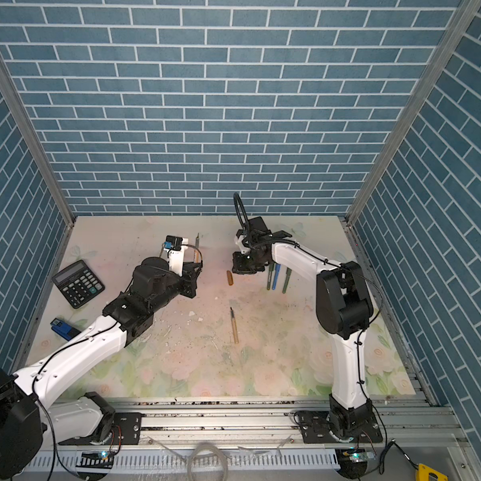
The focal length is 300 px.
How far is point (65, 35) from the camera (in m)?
0.765
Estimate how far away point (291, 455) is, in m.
0.720
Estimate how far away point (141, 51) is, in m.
0.795
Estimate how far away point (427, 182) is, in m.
0.866
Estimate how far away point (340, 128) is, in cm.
96.7
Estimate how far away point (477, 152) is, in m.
0.705
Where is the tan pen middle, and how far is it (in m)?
(233, 318), 0.949 m
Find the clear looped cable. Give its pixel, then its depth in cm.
(214, 447), 74.0 cm
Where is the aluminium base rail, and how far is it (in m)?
(209, 435), 0.746 m
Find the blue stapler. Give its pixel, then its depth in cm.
(58, 326), 89.2 cm
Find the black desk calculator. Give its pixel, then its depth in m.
(77, 282), 1.007 m
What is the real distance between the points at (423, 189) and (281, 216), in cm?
50.2
